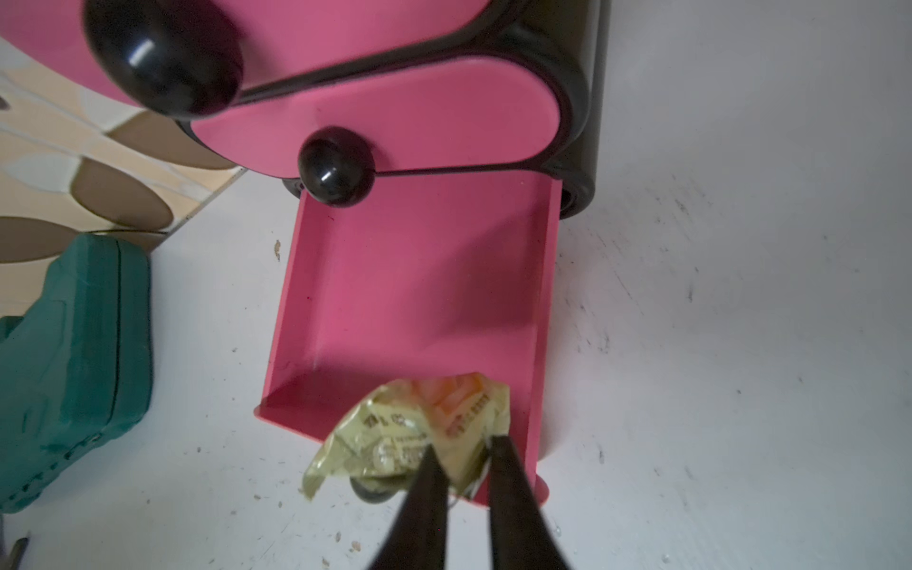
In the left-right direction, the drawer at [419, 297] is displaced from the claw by 2.8 centimetres to the left.
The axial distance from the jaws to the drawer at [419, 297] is 11.1 centimetres.
